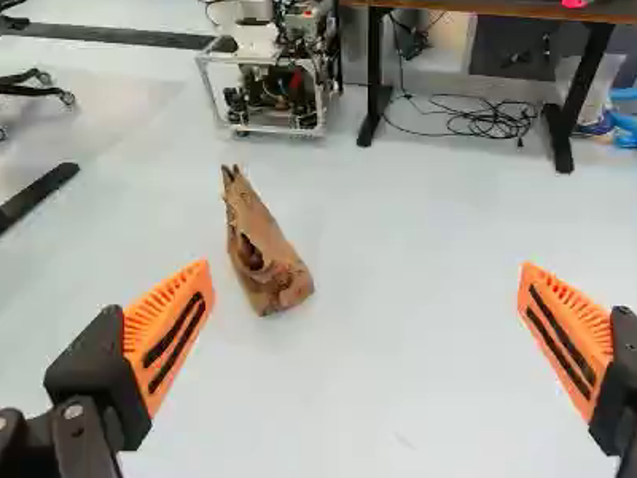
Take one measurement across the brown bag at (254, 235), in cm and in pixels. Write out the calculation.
True size ≈ 43.5 cm
Endpoints: (221, 169), (290, 308)
Size in pixels = √((290 − 221)² + (308 − 169)²) = 155 px
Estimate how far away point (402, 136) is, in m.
1.815
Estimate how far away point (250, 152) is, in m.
1.702
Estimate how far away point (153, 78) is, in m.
2.247
